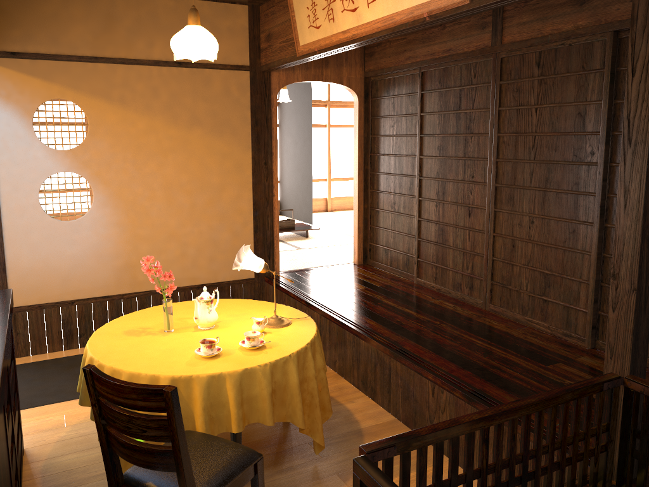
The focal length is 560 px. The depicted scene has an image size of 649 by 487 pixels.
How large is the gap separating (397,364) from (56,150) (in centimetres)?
325

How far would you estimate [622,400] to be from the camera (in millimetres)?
2208

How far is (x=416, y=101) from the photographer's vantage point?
17.2 feet

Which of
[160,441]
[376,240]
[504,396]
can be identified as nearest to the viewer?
[160,441]

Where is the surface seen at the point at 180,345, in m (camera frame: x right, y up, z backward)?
(-0.79, -0.65, -3.08)

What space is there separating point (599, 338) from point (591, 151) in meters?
1.22

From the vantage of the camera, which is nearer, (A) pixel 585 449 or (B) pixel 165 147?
(A) pixel 585 449

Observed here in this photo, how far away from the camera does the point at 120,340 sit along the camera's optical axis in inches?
124

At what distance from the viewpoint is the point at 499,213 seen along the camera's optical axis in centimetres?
434

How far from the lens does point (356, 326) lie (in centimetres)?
415

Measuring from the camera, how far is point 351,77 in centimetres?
581

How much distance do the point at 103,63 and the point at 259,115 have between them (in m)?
1.44

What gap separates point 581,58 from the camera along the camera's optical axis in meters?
3.60

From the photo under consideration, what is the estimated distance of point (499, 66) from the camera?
4.20 metres

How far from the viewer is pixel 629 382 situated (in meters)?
2.05

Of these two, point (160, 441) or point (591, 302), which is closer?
point (160, 441)

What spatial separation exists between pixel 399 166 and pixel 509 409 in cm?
392

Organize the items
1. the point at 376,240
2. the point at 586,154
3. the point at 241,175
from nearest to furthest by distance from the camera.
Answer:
the point at 586,154 < the point at 241,175 < the point at 376,240

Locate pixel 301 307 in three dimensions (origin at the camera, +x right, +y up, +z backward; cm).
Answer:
(-20, -70, -490)

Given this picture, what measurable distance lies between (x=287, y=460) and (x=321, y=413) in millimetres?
359

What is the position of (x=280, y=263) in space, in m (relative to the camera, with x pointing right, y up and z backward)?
(-0.49, -0.40, -6.26)

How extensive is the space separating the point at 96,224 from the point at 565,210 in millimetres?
3759

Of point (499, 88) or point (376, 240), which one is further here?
point (376, 240)
